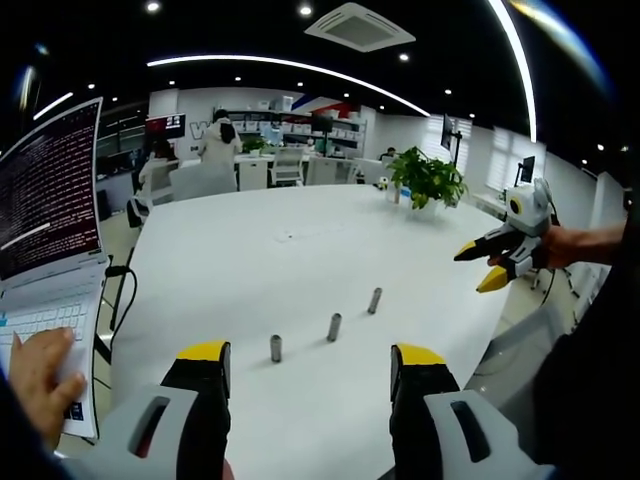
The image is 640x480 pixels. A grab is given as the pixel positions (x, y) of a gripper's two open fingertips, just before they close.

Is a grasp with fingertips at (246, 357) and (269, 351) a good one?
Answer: No

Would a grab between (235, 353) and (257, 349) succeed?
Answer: No

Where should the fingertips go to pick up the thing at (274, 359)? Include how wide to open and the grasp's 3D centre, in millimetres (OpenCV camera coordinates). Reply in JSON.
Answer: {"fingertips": [[262, 357], [289, 341]], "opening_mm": 48, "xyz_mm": [-54, 140, 270]}

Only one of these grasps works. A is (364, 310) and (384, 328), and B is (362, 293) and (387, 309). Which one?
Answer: B

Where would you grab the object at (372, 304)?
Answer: [[365, 293], [383, 309]]

